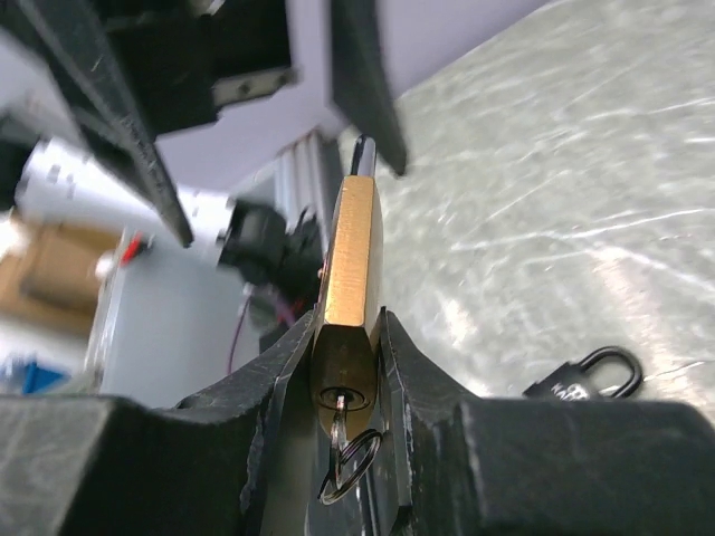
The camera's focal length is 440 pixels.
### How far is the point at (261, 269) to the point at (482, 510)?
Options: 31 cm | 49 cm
49 cm

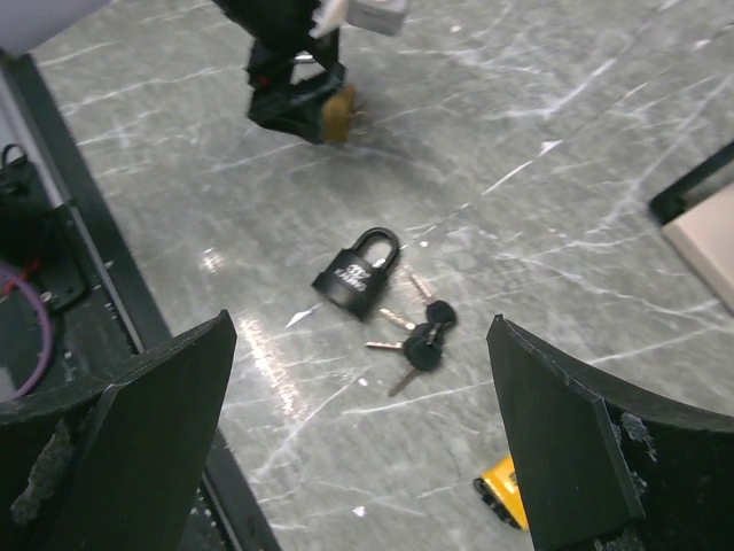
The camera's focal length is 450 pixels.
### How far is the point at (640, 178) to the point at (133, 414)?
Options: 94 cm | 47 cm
47 cm

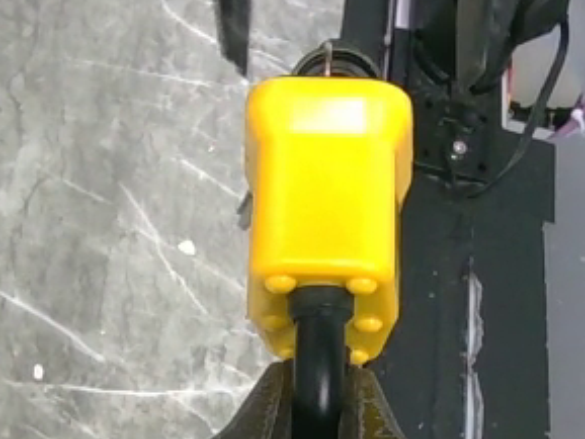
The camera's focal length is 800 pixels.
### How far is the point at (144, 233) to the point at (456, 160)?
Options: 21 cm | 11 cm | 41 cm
21 cm

